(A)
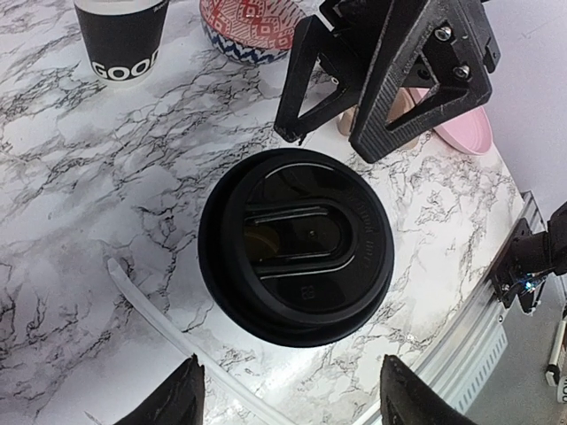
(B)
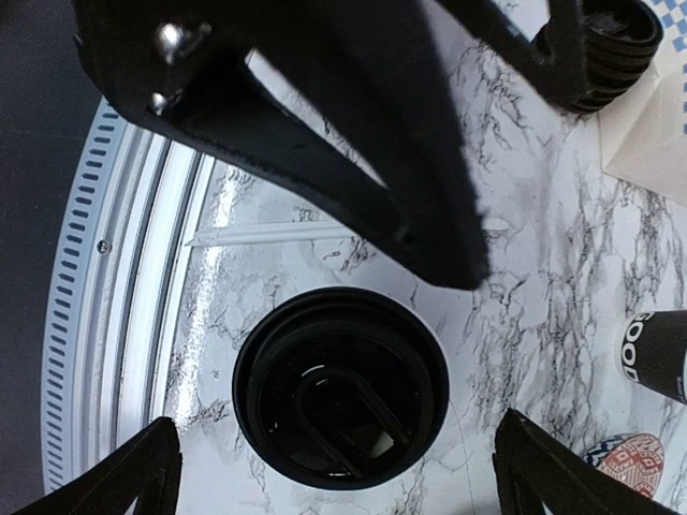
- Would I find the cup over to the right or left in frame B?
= right
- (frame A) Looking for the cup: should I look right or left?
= left
